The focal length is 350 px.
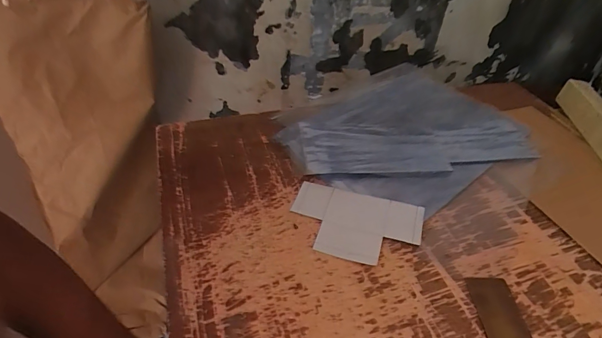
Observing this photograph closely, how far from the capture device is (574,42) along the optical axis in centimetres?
124.1

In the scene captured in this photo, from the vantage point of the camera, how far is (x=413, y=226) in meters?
0.44

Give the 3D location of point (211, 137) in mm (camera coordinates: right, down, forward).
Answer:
(-143, -51, 578)

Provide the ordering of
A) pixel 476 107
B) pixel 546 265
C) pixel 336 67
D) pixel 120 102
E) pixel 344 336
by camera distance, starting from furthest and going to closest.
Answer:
pixel 336 67 > pixel 120 102 > pixel 476 107 > pixel 546 265 > pixel 344 336

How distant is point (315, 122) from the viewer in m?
0.59

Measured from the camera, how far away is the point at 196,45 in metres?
0.95

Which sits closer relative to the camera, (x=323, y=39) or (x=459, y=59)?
(x=323, y=39)

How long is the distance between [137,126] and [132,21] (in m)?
0.30

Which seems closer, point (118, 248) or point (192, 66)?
point (192, 66)

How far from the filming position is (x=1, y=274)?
0.39 metres

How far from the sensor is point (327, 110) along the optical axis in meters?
0.63

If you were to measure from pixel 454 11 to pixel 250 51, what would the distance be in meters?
0.61

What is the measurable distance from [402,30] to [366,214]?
72.4cm

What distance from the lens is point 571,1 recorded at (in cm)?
111.9

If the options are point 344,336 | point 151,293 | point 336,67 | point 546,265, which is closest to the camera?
point 344,336

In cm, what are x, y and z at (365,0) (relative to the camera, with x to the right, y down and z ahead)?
(16.5, -42.8, 88.1)

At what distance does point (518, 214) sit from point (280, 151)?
0.36 meters

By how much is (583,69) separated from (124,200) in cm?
171.4

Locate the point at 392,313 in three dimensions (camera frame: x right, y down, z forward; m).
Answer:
(0.098, 0.153, 0.373)

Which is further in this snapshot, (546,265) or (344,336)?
(546,265)

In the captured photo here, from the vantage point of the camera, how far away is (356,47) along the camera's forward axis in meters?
0.99

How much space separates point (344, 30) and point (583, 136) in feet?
1.98

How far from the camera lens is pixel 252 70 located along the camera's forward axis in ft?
3.26
